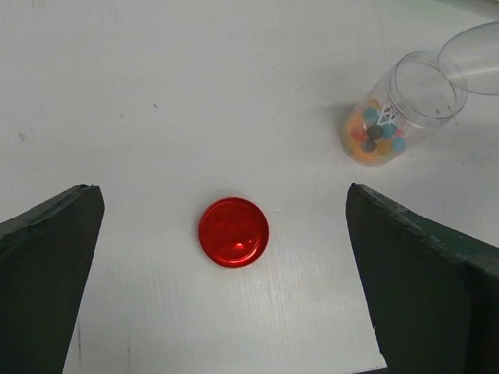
What's the grasp width for the red lid?
A. 17.4 centimetres
B. 28.8 centimetres
C. 10.5 centimetres
D. 6.4 centimetres
D. 6.4 centimetres
What distance separates the red lid from the camera?
A. 39.9 centimetres
B. 59.3 centimetres
A. 39.9 centimetres
